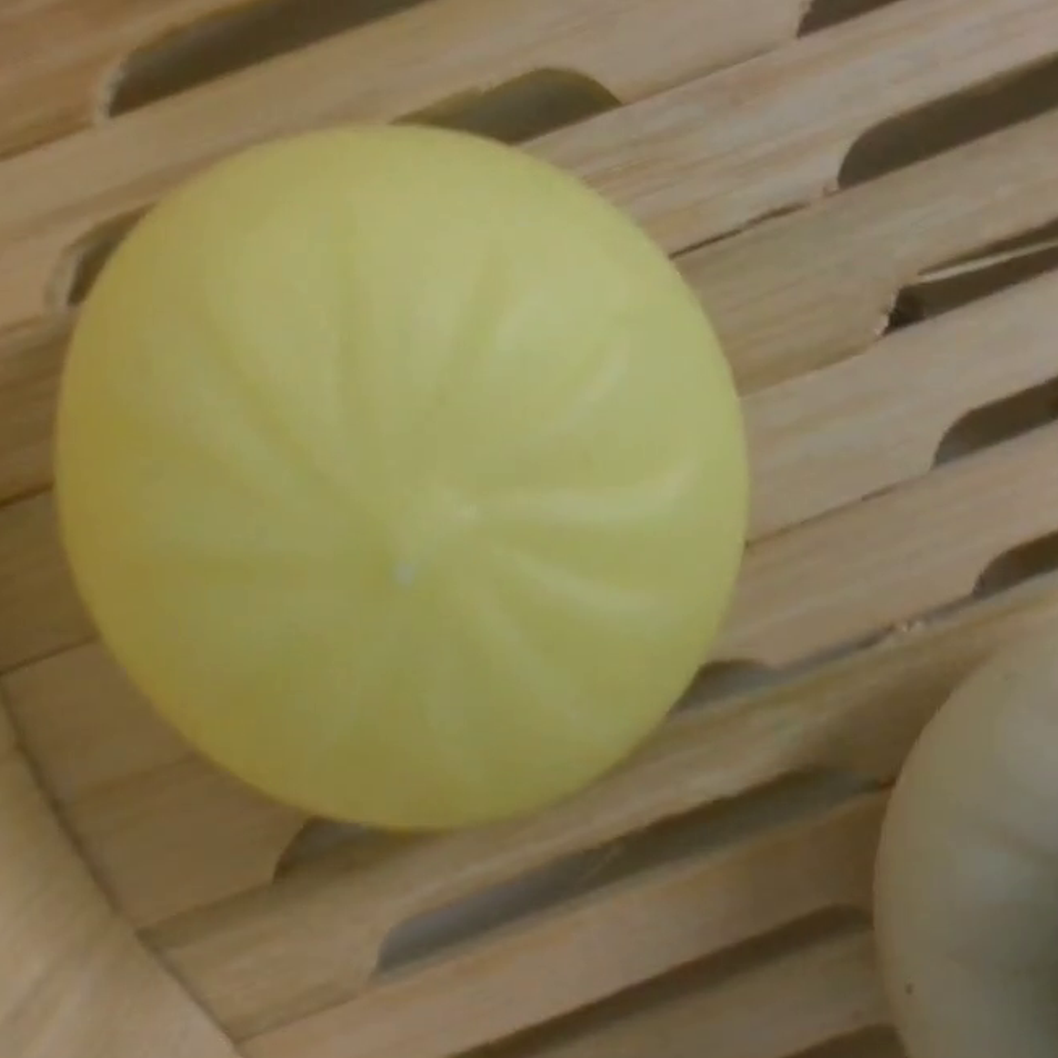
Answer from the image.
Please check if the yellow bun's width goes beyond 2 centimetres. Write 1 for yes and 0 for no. 1
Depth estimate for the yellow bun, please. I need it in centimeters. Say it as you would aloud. Ten centimetres.
